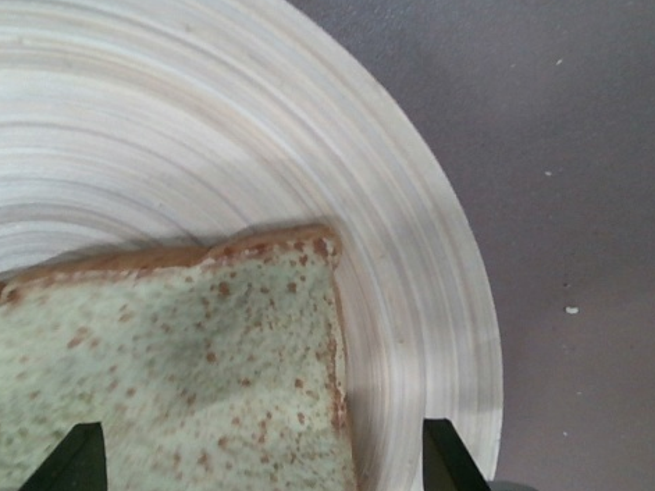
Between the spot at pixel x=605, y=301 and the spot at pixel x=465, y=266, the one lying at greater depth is the spot at pixel x=605, y=301.
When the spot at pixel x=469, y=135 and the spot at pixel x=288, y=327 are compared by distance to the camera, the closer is the spot at pixel x=288, y=327.
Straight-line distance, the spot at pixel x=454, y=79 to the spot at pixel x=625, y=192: 78 mm.
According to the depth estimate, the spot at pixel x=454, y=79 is 187 mm from the camera.
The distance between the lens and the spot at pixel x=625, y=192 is 204 mm.
